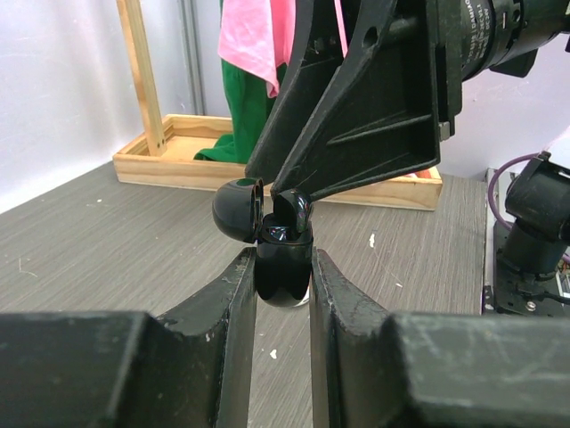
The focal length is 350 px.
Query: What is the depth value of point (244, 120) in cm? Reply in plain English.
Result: Around 55 cm.
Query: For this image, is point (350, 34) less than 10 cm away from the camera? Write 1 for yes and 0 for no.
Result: 0
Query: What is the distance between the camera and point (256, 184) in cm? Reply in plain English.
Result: It's 13 cm away.
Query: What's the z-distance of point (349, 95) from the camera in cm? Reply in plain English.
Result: 15 cm or so.
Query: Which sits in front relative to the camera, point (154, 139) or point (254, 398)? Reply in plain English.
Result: Point (254, 398) sits closer.
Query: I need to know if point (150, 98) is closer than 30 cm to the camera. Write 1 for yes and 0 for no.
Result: 0
